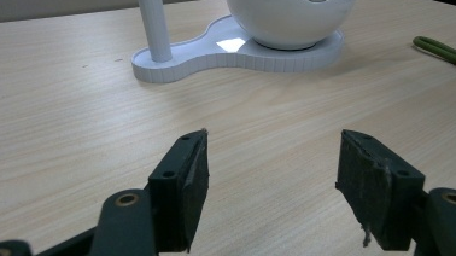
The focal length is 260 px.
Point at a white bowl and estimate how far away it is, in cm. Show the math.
Pixel: (287, 22)
Edge pixels: (234, 17), (345, 17)
Size in the image = 345 - 234 = 111 px
True size: about 11.0 cm
Distance = focal length * true size / size in the image = 260 * 11.0 / 111 = 25.8 cm
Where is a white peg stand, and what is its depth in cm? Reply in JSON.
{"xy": [223, 48], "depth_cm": 27.8}
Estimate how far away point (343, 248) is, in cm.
12.9
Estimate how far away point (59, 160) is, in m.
0.167
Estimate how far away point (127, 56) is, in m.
0.292
